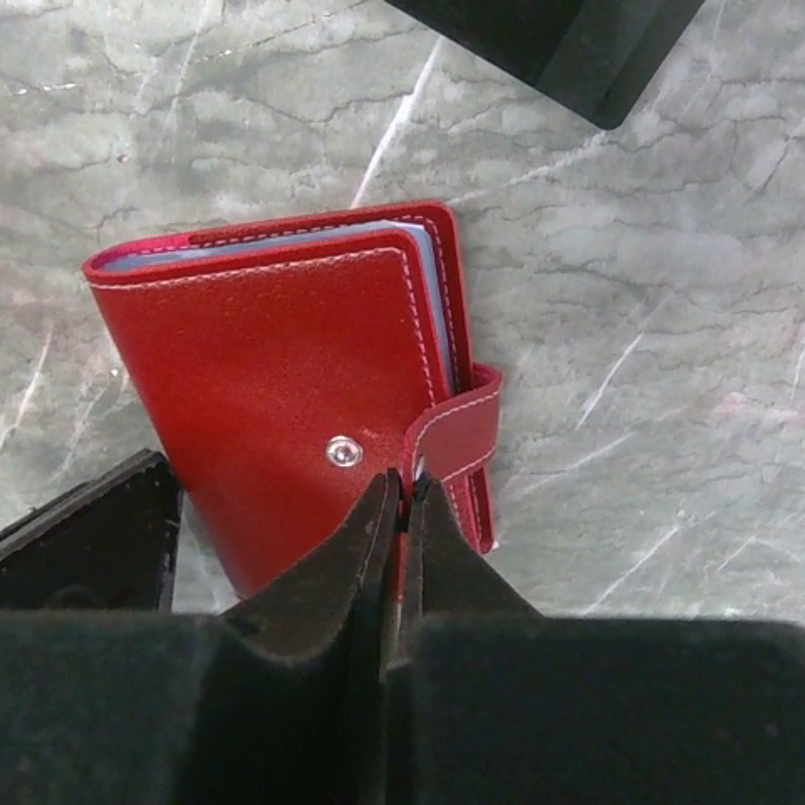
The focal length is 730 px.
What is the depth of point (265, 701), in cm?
4.4
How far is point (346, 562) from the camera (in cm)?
9.5
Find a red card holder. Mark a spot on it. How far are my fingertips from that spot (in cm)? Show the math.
Where the fingertips would meet: pixel (407, 490), depth: about 14.9 cm
Red card holder: pixel (306, 384), depth: about 16.1 cm
Forward = object depth - fingertip depth = 16.1 - 14.9 = 1.2 cm
Right of the fingertips: about -2.3 cm
Down from the fingertips: about -2.2 cm
Total distance = sqrt(forward^2 + right^2 + down^2) = sqrt(1.2^2 + (-2.3)^2 + (-2.2)^2) = 3.4 cm
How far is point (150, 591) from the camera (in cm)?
17.2
